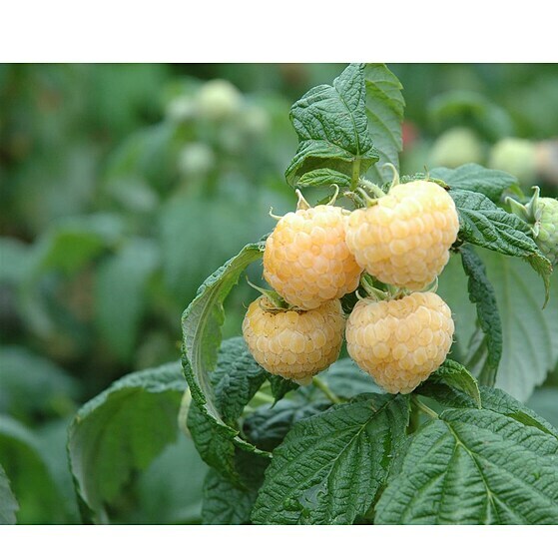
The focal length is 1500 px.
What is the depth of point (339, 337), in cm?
30.3
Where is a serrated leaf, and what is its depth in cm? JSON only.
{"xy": [489, 472], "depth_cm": 29.0}
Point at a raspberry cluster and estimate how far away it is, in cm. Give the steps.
Location: (338, 270)
Opposite edges: (257, 359), (456, 218)
Size in pixels = sqrt((456 - 257)^2 + (359 - 218)^2) = 244 px
Actual size ≈ 4.7 cm
Depth = focal length * actual size / size in pixels = 1500 * 4.7 / 244 = 28.9 cm
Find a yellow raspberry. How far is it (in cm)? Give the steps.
Location: (405, 234)
Opposite edges: (360, 266), (452, 200)
Size in pixels = sqrt((452 - 360)^2 + (266 - 200)^2) = 113 px
Actual size ≈ 2.1 cm
Depth = focal length * actual size / size in pixels = 1500 * 2.1 / 113 = 27.9 cm
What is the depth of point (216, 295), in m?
0.30
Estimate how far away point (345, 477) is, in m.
0.30
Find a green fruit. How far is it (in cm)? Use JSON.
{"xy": [550, 227], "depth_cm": 30.7}
